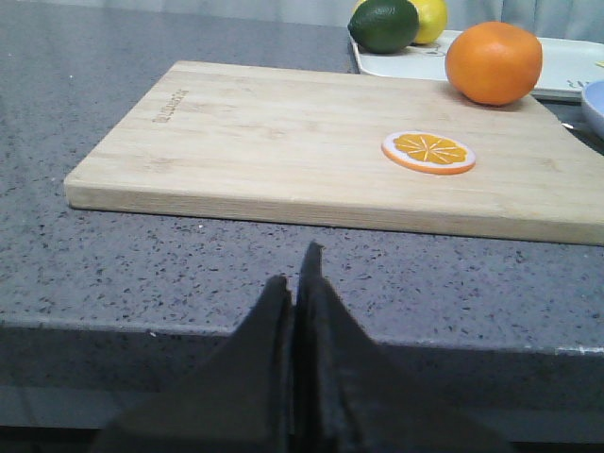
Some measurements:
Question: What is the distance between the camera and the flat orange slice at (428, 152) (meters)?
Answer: roughly 0.292 meters

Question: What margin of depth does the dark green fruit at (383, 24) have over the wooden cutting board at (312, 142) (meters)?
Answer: roughly 0.236 meters

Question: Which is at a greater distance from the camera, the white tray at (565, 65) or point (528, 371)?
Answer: the white tray at (565, 65)

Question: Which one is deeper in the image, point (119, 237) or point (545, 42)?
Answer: point (545, 42)

